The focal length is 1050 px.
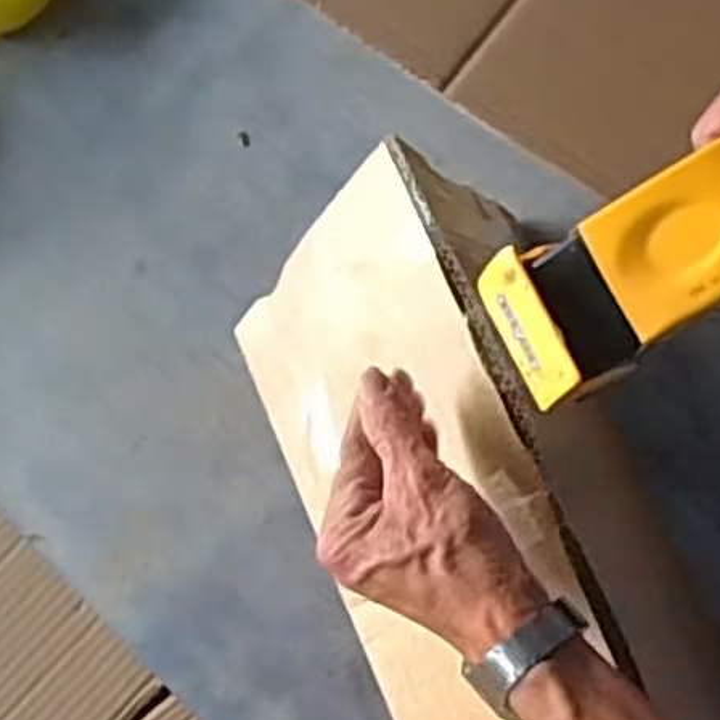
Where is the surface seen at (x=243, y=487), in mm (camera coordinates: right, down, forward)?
(-79, 87, 707)

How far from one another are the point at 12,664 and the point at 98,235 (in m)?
0.30

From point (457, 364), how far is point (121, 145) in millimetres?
351

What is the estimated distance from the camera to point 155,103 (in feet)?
2.57

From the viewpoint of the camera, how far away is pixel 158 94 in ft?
2.58

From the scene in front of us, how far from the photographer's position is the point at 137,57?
0.80 meters

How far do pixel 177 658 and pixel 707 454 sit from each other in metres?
0.39

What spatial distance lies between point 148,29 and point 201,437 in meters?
0.32

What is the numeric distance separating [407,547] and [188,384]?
1.014 feet

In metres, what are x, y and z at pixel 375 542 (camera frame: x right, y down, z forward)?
(0.007, 0.080, 0.456)

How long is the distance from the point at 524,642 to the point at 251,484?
0.32 metres

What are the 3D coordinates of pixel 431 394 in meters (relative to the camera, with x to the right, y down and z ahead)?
(0.039, 0.020, 0.575)

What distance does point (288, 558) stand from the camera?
69.7 cm

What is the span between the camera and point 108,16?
0.81 m

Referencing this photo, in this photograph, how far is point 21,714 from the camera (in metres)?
0.66

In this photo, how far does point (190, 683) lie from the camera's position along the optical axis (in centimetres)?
67.0

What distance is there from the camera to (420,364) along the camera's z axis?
0.58 metres

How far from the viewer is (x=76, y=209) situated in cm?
75.9
